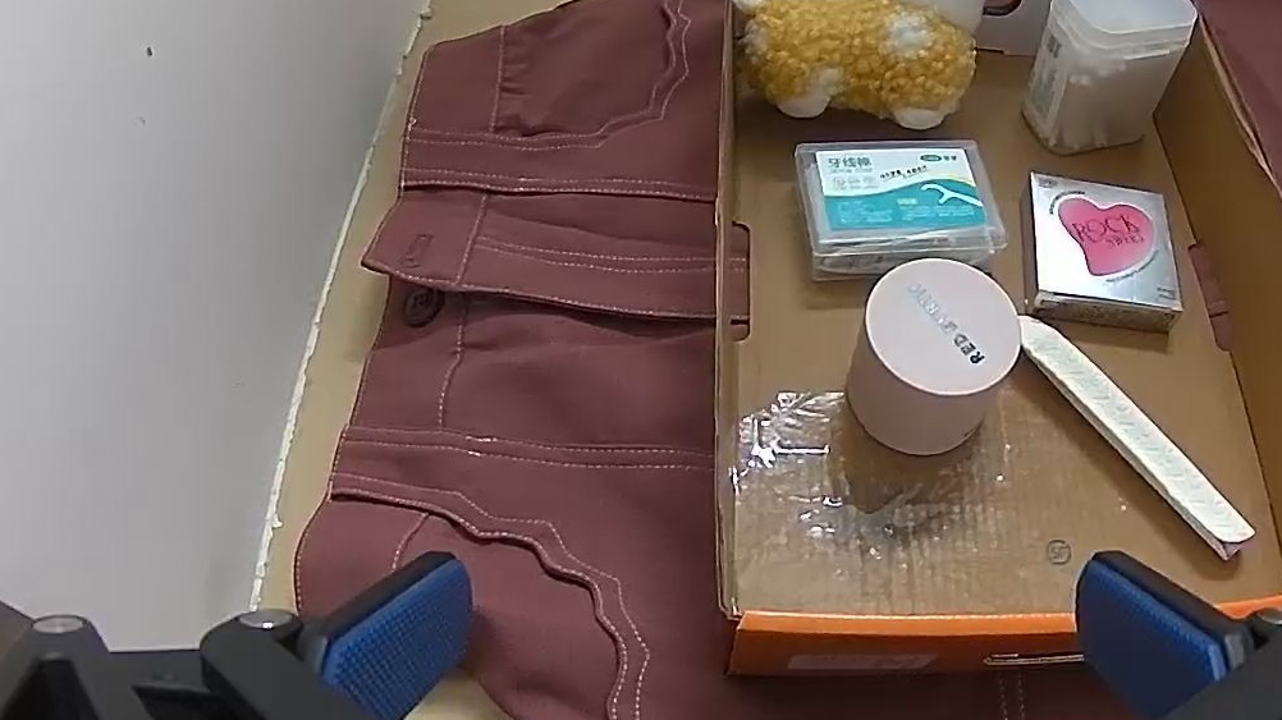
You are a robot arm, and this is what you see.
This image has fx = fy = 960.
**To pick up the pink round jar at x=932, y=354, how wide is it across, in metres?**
0.051 metres.

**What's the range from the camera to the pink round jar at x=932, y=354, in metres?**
0.317 metres.

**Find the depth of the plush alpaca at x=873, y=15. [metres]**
0.396 metres.

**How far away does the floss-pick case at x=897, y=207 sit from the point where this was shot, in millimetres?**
383 millimetres.

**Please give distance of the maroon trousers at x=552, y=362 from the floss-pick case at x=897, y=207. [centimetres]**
14.9 centimetres.

